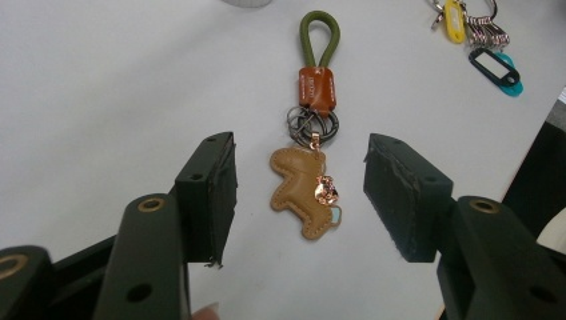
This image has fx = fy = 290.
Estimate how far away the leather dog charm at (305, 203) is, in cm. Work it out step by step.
Physical size ~ 5.7 cm
Edges: (291, 148), (314, 239)
Size in the image = sqrt((314 - 291)**2 + (239 - 148)**2) = 94 px
Depth = focal length * physical size / size in the image = 290 * 5.7 / 94 = 17.6 cm
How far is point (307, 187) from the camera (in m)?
0.17
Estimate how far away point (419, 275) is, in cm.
17.0
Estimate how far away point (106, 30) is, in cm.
20.2
